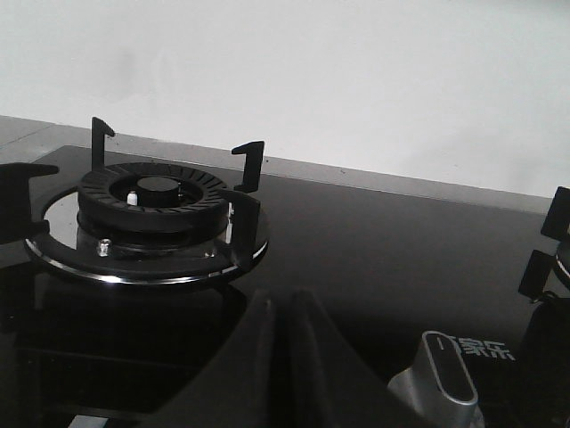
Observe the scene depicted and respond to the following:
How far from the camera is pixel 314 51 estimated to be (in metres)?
0.564

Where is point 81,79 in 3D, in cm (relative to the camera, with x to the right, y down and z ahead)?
(-26.7, -15.2, 57.9)

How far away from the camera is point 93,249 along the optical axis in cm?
28.0

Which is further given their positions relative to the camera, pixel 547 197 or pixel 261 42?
pixel 547 197

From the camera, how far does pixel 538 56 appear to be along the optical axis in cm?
56.2

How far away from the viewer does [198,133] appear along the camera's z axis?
601 mm

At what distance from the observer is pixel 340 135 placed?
1.974 ft

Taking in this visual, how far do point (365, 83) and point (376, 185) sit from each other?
0.450ft

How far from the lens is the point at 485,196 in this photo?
1.901ft

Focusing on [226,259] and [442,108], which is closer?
[226,259]

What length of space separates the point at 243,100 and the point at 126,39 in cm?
16.4

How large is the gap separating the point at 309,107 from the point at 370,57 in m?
0.099

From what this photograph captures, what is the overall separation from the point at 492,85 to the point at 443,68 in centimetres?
7.0

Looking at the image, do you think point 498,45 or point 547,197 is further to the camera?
point 547,197

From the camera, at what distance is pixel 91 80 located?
580 millimetres

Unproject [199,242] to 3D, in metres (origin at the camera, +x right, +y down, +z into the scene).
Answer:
(-0.059, 0.032, 0.305)

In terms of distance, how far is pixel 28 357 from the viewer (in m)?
0.204

